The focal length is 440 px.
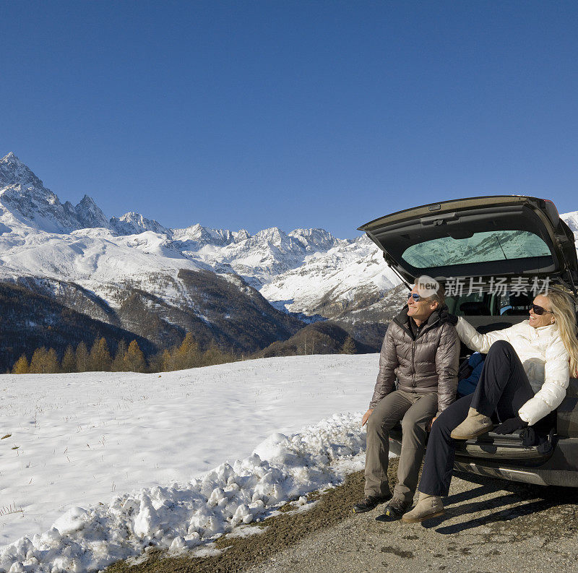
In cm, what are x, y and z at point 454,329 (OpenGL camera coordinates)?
(153, -40, -404)

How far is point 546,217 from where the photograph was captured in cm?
387

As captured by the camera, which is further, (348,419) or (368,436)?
(348,419)

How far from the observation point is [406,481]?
3.75 m

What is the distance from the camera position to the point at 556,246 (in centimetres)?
425

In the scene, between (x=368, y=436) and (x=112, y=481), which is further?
(x=112, y=481)

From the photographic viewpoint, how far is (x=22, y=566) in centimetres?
318

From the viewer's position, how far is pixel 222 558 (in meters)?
3.31

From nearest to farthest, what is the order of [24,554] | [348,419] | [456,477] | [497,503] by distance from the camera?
[24,554]
[497,503]
[456,477]
[348,419]

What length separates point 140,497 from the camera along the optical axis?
399cm

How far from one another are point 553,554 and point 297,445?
9.90 ft

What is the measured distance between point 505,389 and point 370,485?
4.90 ft

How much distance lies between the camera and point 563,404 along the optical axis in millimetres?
3430

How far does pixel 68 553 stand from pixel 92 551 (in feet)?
0.58

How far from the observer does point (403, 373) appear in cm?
427

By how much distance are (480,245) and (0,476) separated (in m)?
6.66

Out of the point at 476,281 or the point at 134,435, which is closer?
the point at 476,281

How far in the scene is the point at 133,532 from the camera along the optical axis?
365 centimetres

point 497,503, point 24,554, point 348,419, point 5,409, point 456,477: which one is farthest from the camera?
point 5,409

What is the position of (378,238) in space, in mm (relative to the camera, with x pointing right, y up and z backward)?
(1029, 554, -4988)

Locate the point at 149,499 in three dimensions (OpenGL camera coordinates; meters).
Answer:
(-1.26, -1.92, -3.93)

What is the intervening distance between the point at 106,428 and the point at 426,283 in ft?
21.8

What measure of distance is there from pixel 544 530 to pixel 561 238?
2525 millimetres
